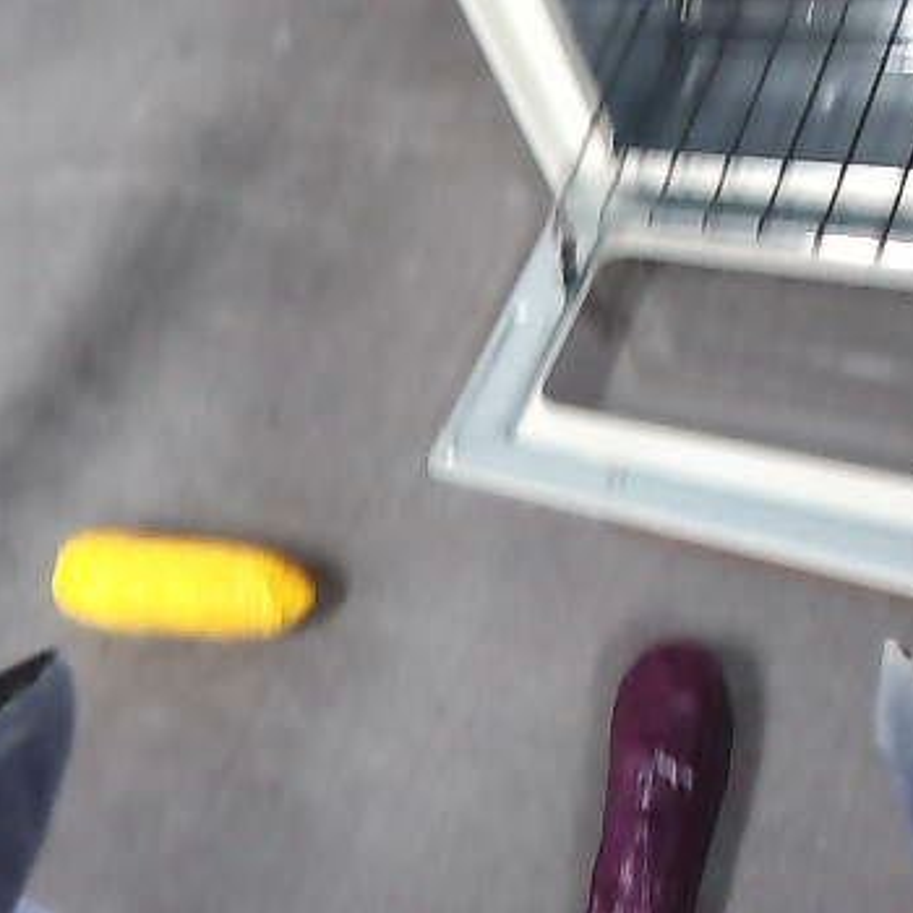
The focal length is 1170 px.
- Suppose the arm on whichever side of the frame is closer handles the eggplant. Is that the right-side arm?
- yes
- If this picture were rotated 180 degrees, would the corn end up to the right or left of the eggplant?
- right
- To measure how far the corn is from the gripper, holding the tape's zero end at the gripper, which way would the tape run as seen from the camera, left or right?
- left
